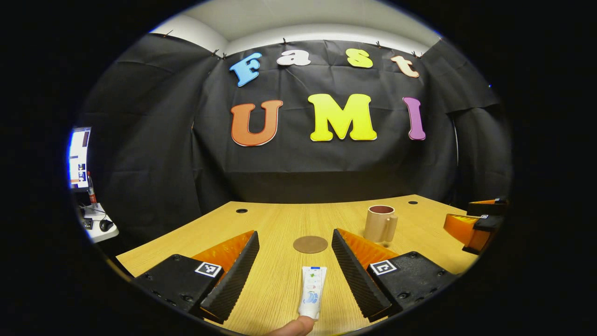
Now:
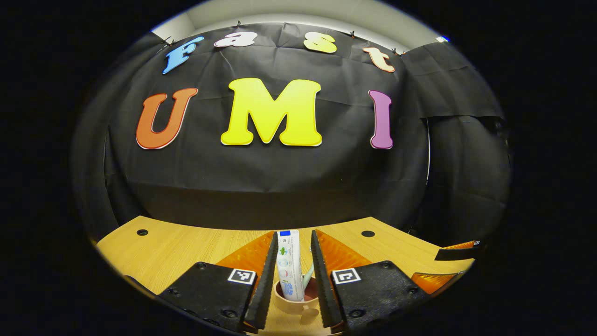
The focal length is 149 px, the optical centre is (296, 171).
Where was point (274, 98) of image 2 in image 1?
[342, 108]
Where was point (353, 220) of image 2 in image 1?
[402, 196]
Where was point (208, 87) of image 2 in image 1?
[290, 100]
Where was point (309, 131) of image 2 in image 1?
[368, 130]
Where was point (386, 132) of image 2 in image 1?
[420, 127]
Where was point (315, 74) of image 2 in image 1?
[364, 87]
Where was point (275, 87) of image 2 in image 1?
[341, 100]
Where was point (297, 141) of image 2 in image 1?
[361, 137]
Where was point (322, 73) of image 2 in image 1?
[368, 86]
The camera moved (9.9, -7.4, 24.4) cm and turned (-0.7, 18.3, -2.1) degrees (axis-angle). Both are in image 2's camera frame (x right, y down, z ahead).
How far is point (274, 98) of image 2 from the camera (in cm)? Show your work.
Same point in image 1: (342, 108)
Lens distortion: too large to triangulate
Estimated depth ≈ 46.4 cm
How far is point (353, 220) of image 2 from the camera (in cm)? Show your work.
Same point in image 1: (402, 196)
Lens distortion: too large to triangulate
Estimated depth ≈ 55.8 cm
